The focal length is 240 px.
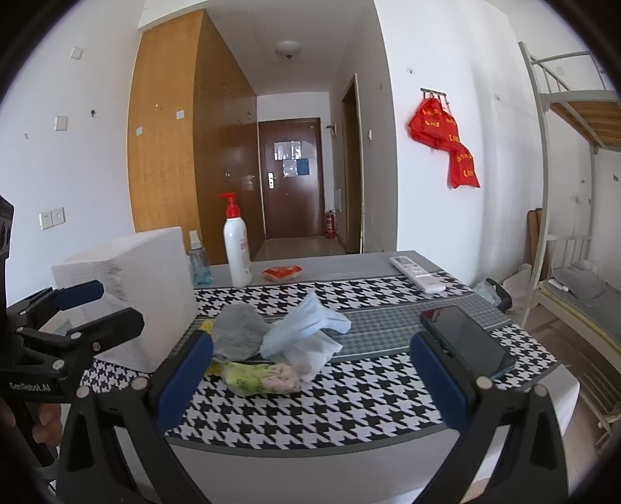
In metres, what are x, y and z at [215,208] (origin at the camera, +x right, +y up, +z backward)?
(-0.748, 0.438, -1.739)

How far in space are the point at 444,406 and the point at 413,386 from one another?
18.4 cm

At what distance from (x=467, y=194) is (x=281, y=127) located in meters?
3.169

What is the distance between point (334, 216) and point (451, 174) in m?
2.613

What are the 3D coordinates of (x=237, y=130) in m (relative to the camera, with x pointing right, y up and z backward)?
(-0.825, 1.510, -2.290)

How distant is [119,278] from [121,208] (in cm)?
158.0

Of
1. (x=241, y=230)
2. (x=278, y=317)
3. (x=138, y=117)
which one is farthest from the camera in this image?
(x=138, y=117)

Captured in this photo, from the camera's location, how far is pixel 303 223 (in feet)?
13.129

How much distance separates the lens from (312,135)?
3.515 metres

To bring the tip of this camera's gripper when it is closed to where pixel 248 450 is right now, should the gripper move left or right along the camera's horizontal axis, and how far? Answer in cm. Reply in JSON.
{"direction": "left", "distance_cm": 5.7}

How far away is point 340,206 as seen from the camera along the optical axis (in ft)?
10.982

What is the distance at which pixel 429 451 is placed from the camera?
0.139 meters

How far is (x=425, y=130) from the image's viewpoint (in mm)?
1088

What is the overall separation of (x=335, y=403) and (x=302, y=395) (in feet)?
0.122

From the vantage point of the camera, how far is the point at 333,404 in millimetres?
211

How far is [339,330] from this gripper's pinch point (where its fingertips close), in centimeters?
19.5

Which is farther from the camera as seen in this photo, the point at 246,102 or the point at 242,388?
the point at 246,102

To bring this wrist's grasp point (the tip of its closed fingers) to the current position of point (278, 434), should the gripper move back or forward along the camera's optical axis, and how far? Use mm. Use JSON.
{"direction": "forward", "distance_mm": 48}

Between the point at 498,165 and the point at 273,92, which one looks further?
the point at 273,92

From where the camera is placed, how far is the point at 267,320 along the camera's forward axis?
369mm

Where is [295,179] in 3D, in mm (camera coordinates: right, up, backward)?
(-252, 1392, -3748)

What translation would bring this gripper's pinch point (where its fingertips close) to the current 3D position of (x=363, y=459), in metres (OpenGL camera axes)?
(0.043, -0.129, -0.018)

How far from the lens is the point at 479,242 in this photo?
145.0 cm

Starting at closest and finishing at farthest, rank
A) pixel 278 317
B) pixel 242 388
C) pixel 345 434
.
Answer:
pixel 345 434 → pixel 242 388 → pixel 278 317

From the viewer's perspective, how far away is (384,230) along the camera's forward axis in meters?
1.644

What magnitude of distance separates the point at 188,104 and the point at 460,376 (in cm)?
177.7

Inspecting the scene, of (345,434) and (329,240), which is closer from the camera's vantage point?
(345,434)
